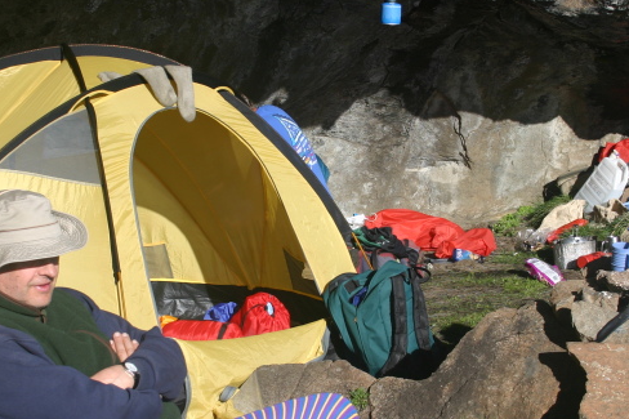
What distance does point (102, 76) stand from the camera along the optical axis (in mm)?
4770

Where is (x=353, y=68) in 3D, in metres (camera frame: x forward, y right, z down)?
(8.18, 0.37, -1.33)

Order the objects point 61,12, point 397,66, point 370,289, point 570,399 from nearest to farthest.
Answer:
point 570,399
point 370,289
point 61,12
point 397,66

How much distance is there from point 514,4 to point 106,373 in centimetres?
590

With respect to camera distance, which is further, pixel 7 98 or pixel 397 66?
pixel 397 66

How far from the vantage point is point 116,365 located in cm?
255

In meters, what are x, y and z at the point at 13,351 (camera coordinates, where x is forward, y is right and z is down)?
(2.28, -0.82, 0.39)

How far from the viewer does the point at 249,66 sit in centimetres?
780

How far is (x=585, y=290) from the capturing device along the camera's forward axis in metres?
4.12

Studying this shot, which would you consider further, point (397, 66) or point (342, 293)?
point (397, 66)

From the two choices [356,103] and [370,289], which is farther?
[356,103]

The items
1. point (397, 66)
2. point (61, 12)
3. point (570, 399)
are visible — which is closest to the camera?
point (570, 399)

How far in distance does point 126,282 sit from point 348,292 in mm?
1273

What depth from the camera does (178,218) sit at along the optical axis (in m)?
6.02

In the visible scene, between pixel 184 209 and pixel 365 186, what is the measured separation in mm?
3114

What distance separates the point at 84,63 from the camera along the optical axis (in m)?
4.93

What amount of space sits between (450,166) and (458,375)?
501cm

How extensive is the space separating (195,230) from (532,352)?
2925 millimetres

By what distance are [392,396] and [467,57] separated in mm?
4920

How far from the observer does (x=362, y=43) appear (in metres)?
7.94

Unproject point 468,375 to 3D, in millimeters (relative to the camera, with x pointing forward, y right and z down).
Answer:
(3940, 721, 779)

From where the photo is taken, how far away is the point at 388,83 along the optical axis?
328 inches

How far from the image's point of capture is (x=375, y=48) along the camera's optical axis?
8039mm
